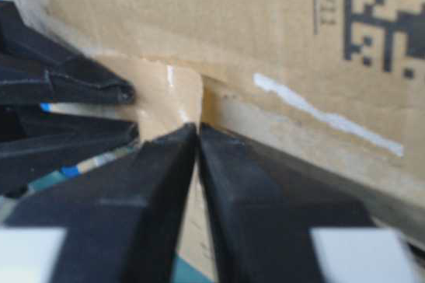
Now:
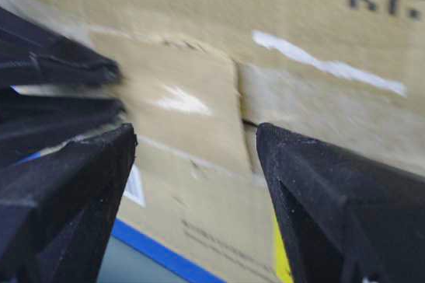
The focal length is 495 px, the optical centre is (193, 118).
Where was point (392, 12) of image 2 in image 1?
[388, 70]
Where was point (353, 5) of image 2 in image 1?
[348, 57]
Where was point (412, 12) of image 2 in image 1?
[407, 71]
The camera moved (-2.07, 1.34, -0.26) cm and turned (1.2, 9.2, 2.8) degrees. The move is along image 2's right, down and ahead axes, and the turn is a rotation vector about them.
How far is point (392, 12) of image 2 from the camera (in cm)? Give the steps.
Match in image 1: (388, 70)
Lens distortion: small
Without the rotation = (388, 70) rotated by (-1.2, -9.2, -2.8) degrees = (299, 75)
Shift in x = 299 - 392 = -93 px
Pixels from centre = 299 - 193 = 106 px
Depth = (focal length * move right - pixels from centre * move ahead) / shift = (495 * (-2.07) - 106 * (-0.26)) / (-93) = (-1024.65 - (-27.56)) / (-93) = -997.09 / (-93) = 10.7 cm
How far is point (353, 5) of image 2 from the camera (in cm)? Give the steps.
Match in image 1: (348, 57)
Lens distortion: small
Without the rotation = (348, 57) rotated by (-1.2, -9.2, -2.8) degrees = (261, 64)
Shift in x = 261 - 353 = -92 px
Pixels from centre = 261 - 193 = 68 px
Depth = (focal length * move right - pixels from centre * move ahead) / shift = (495 * (-2.07) - 68 * (-0.26)) / (-92) = (-1024.65 - (-17.68)) / (-92) = -1006.97 / (-92) = 10.9 cm
